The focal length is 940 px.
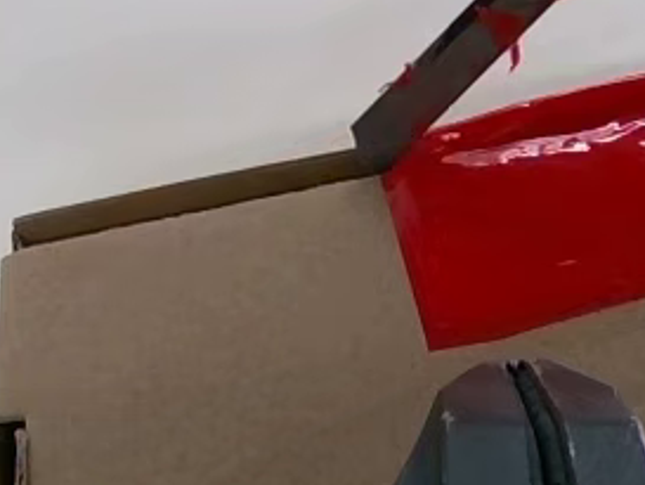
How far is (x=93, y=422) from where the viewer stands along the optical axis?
0.372ft

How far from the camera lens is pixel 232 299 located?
12.1 cm

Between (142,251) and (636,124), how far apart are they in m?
0.07

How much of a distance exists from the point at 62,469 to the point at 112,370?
1.4 centimetres

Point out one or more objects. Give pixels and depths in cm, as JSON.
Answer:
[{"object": "tape", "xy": [582, 202], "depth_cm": 12.3}]

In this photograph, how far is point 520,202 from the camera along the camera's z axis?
125mm

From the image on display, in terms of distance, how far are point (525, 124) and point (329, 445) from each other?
57mm

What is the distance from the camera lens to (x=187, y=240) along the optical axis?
127 mm

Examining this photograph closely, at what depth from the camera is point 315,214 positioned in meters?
0.13

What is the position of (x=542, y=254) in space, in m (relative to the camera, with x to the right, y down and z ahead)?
(0.028, 0.001, 0.119)

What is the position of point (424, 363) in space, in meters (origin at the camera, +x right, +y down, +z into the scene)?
(0.012, 0.015, 0.111)

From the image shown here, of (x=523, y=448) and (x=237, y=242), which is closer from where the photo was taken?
(x=523, y=448)

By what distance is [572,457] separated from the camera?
69 mm

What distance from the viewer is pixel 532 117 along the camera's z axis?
0.13 meters

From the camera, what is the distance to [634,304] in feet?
0.37

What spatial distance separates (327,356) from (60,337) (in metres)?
0.03
